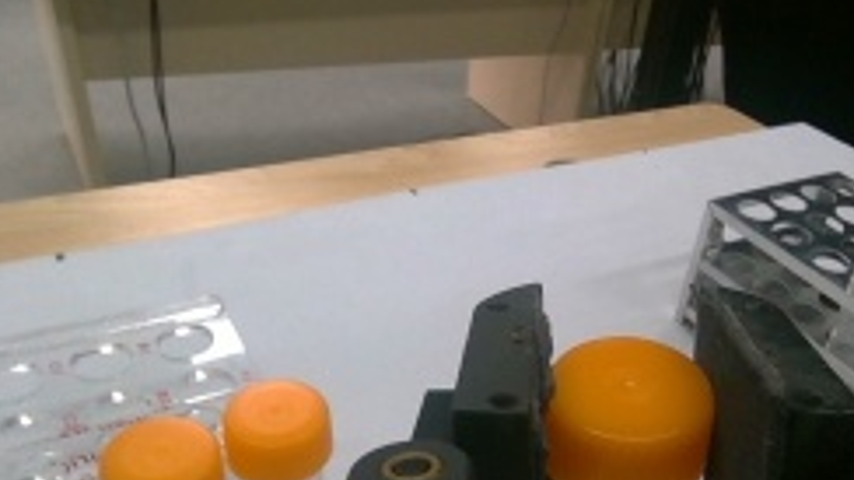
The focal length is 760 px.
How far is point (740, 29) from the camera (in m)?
1.532
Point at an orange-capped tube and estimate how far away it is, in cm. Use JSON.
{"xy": [278, 418], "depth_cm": 15.0}
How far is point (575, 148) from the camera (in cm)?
62.6
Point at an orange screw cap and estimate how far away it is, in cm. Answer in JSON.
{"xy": [162, 457], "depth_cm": 13.8}
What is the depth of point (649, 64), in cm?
160.0
